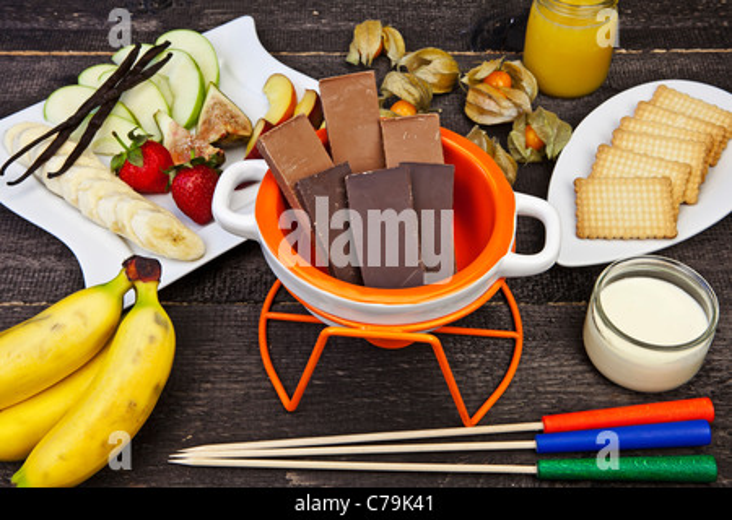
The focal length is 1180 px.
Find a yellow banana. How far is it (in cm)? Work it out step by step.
Location: (109, 394)
Edge pixels: (52, 486), (158, 262)
Size in the image = √((158 - 52)² + (486 - 262)²) = 248 px
Real size ≈ 14.1 cm
Distance = focal length × real size / size in the image = 1180 × 14.1 / 248 = 67.1 cm
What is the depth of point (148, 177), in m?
0.83
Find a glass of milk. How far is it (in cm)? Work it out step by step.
Location: (649, 322)
Edge pixels: (622, 385), (679, 262)
Size in the image = √((679 - 622)² + (385 - 262)²) = 136 px
Real size ≈ 8.3 cm
Distance = focal length × real size / size in the image = 1180 × 8.3 / 136 = 72.0 cm
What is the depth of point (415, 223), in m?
0.67
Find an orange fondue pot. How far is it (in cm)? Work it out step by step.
Location: (405, 304)
Edge pixels: (226, 229), (558, 239)
Size in the image = √((558 - 226)² + (239 - 229)²) = 332 px
Real size ≈ 18.5 cm
Distance = focal length × real size / size in the image = 1180 × 18.5 / 332 = 65.8 cm
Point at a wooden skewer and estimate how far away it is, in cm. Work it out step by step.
Location: (540, 470)
Edge pixels: (169, 460), (716, 470)
Size in the image = √((716 - 169)² + (470 - 460)²) = 547 px
Real size ≈ 31.5 cm
Distance = focal length × real size / size in the image = 1180 × 31.5 / 547 = 68.0 cm
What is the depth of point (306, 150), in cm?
68.2
